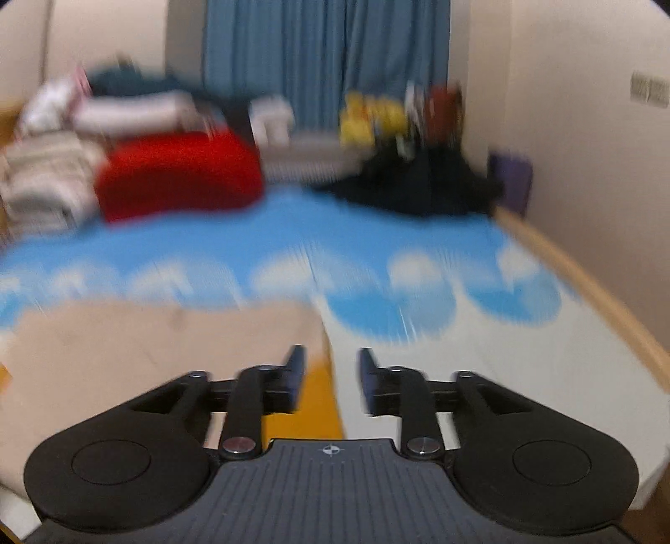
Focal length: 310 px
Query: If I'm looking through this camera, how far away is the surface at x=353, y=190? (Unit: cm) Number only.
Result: 112.3
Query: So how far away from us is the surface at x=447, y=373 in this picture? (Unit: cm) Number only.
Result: 44.0
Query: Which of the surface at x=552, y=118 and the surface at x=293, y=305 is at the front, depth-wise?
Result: surface at x=293, y=305
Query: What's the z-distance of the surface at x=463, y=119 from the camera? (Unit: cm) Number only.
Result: 135.0
